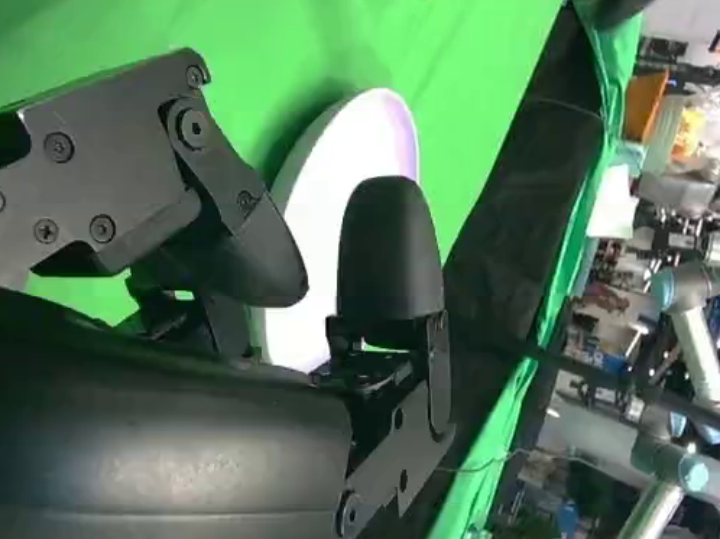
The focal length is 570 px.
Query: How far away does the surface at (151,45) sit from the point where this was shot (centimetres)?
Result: 20.6 centimeters.
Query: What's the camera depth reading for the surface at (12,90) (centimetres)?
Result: 17.0 centimeters.
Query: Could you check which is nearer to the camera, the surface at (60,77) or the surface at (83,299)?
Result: The surface at (60,77).
